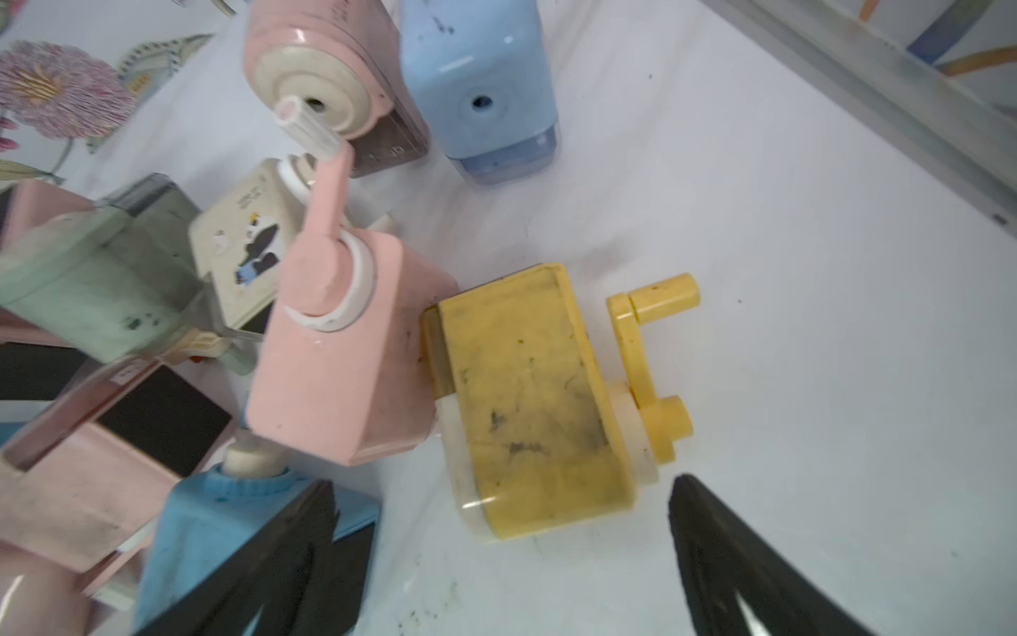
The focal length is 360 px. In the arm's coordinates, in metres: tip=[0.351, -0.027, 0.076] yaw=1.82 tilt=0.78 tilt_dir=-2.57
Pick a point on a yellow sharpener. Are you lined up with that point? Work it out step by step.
Yellow sharpener: at (529, 396)
Going straight down, the gripper lands at: (515, 492)
Error right in the picture ~ 0.005 m
Error up in the picture ~ 0.028 m
Picture right, in the arm's axes = (cos(yaw), sin(yaw)) = (cos(1.82), sin(1.82)) = (-0.247, 0.969)
Picture up, in the arm's axes = (-sin(yaw), cos(yaw)) = (-0.969, -0.247)
Move = error right * picture right + error up * picture up = 0.005 * (-0.247, 0.969) + 0.028 * (-0.969, -0.247) = (-0.028, -0.002) m
Goal = tip + move = (0.351, -0.027) + (-0.028, -0.002) = (0.323, -0.029) m
Distance to move = sqrt((-0.028)**2 + (-0.002)**2) = 0.028 m
Lined up (within 0.02 m)? 0.028 >= 0.02, so no
